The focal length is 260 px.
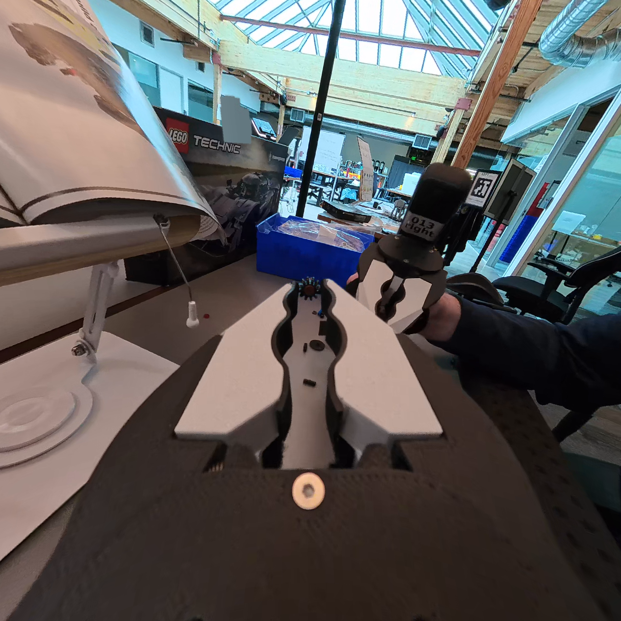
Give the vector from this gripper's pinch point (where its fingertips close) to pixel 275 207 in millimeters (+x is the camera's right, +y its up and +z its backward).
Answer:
(-96, 264, -558)

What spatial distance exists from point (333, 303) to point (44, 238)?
16.0 cm

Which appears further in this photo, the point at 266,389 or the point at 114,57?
the point at 114,57

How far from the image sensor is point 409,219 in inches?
11.12

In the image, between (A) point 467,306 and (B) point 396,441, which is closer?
(B) point 396,441

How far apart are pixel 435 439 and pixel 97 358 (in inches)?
13.92

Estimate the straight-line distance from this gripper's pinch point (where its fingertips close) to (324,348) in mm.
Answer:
262

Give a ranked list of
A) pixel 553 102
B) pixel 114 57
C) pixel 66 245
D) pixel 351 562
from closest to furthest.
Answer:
1. pixel 351 562
2. pixel 66 245
3. pixel 114 57
4. pixel 553 102

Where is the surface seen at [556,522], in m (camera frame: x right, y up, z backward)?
(0.214, -0.185, -0.228)

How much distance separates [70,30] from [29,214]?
0.565 feet

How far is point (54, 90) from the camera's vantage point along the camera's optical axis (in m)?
0.162

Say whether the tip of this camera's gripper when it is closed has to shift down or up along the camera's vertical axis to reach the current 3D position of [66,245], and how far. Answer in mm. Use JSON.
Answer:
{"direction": "up", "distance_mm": 23}

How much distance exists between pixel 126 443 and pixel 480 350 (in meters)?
0.434

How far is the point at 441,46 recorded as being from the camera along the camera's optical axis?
4.690 metres

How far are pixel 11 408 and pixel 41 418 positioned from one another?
27 millimetres

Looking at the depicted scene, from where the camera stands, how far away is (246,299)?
1.577 ft

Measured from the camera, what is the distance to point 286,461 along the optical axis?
243 mm

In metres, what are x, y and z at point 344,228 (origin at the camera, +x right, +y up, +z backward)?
(0.092, 0.224, -0.709)

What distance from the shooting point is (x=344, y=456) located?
25.9cm

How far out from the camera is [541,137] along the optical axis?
4702 millimetres

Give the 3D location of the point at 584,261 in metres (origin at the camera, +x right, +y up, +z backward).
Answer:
(3.037, 0.547, -2.891)

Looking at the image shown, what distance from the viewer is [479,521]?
0.045 metres

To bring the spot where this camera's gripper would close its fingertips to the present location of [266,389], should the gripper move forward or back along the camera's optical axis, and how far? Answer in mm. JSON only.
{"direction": "back", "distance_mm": 78}

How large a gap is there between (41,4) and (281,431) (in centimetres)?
32.6

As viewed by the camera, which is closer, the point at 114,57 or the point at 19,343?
the point at 114,57

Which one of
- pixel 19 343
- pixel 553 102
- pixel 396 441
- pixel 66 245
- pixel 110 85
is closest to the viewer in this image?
pixel 396 441

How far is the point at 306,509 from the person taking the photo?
0.047 metres
